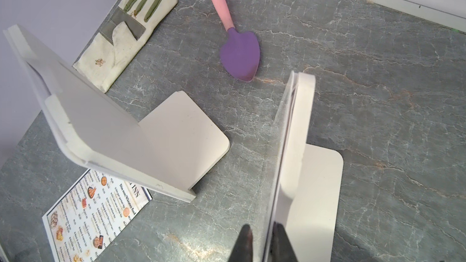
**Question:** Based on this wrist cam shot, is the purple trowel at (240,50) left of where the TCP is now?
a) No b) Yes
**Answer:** b)

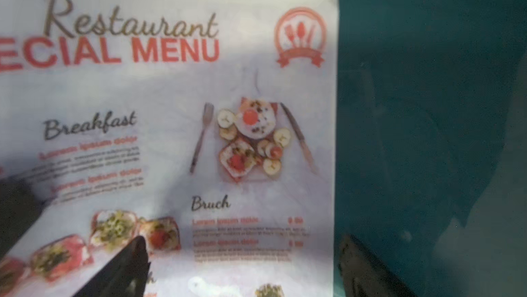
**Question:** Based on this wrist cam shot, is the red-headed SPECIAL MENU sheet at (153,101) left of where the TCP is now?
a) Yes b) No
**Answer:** a)

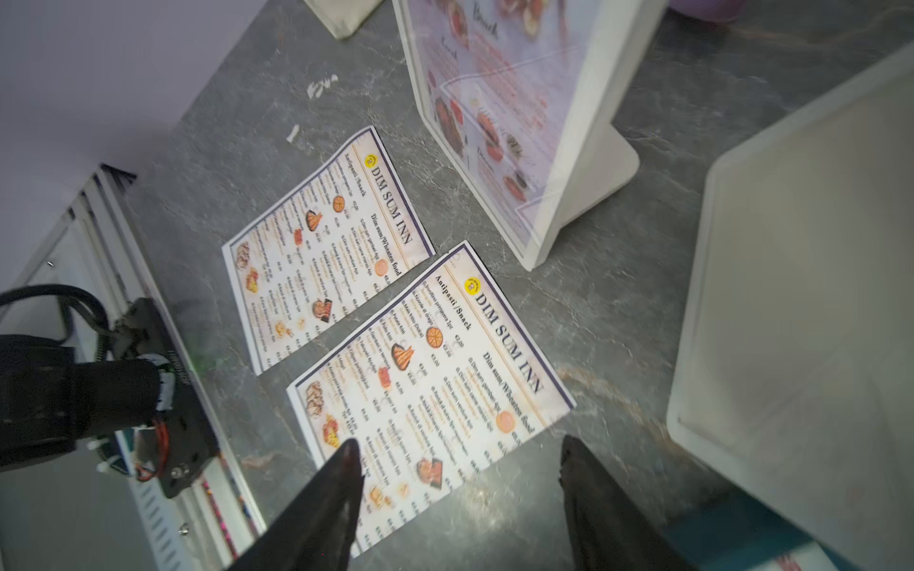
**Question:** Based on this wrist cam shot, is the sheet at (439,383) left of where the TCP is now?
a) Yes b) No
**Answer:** a)

